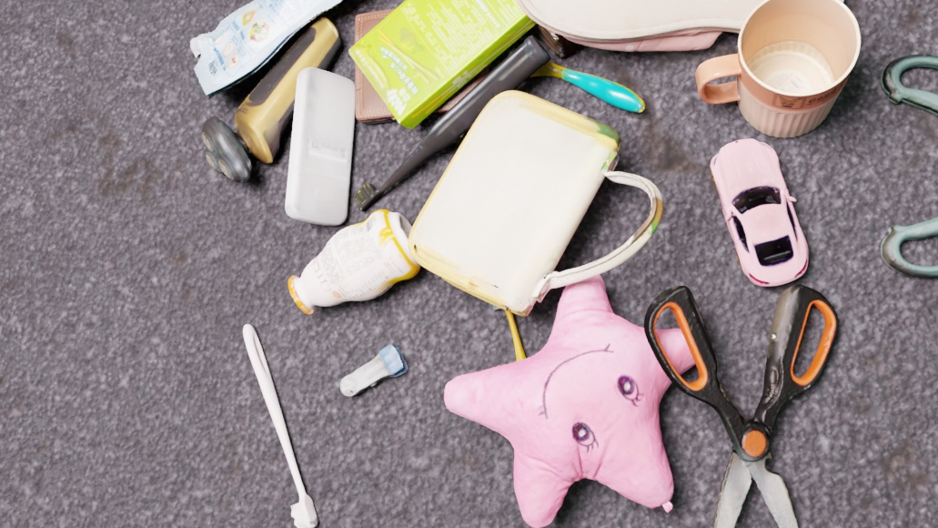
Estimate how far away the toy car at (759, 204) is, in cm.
65.7
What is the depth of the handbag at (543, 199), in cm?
65.3
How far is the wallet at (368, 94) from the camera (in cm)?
74.1
